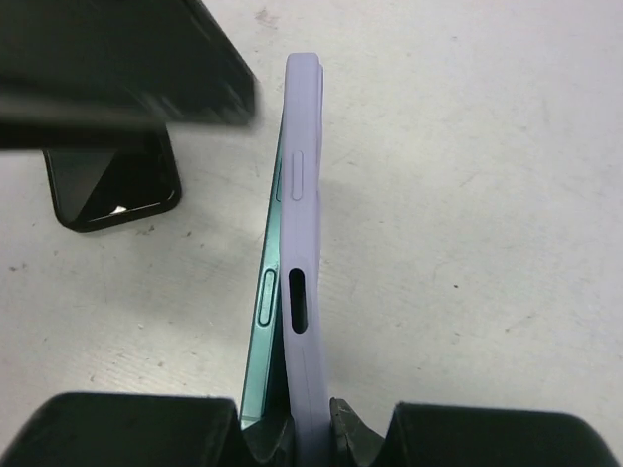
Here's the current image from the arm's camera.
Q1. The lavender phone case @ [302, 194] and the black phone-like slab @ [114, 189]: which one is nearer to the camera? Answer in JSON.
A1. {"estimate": "lavender phone case"}

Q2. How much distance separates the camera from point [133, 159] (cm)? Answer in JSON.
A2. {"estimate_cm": 22.6}

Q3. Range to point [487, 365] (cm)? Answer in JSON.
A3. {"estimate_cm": 23.8}

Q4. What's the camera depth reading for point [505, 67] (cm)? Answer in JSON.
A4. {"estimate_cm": 26.0}

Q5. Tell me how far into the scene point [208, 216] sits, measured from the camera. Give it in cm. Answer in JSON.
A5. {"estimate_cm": 23.4}

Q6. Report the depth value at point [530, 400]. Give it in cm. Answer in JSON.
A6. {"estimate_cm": 23.8}

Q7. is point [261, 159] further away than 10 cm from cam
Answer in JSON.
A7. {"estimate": true}

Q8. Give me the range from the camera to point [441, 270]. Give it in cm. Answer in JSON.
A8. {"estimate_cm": 24.2}

